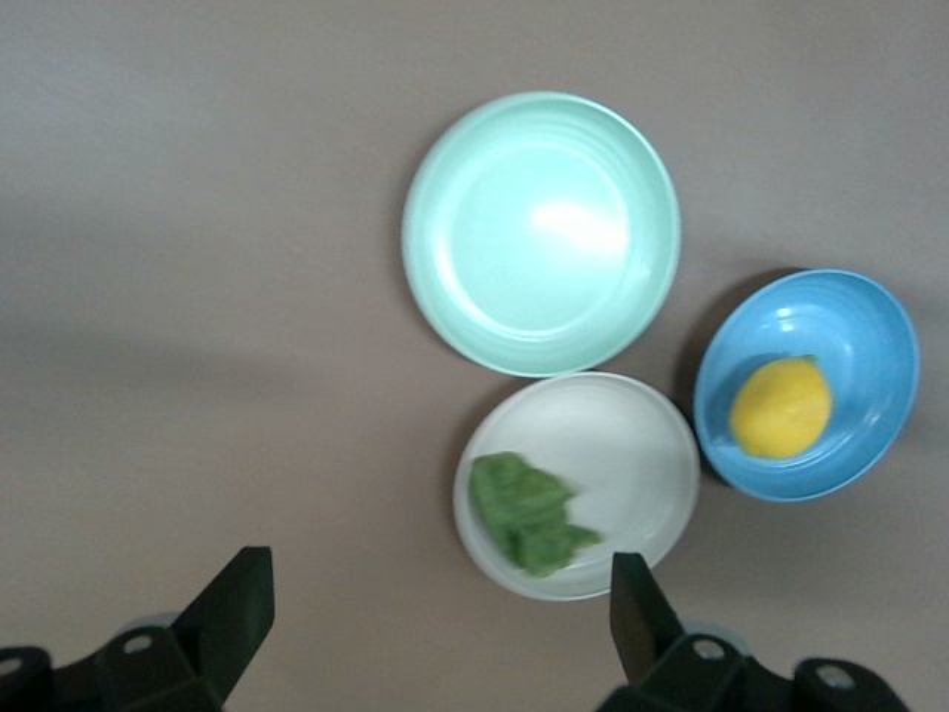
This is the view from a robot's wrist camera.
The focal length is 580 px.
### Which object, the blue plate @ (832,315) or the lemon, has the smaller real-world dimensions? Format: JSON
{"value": "lemon"}

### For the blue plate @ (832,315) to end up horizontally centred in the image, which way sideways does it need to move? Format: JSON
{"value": "left"}

